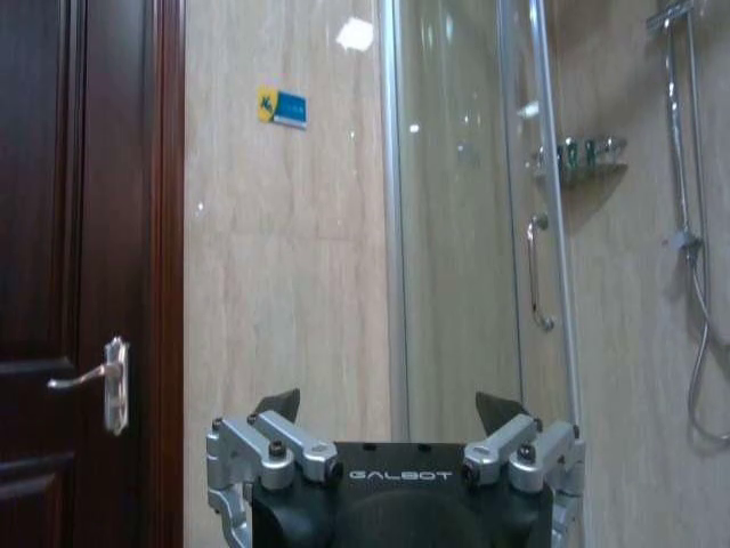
(1) Of point [536, 378] and point [591, 343], which has the smaller depth?
Solution: point [536, 378]
(2) Estimate the distance between the camera and point [307, 452]. Answer in mm. No need to be exact. Just the number.
Solution: 127
(3) How far does point [17, 413] lie from the point of view of this shot, in mm? No need to be exact. Just the number.
Solution: 692
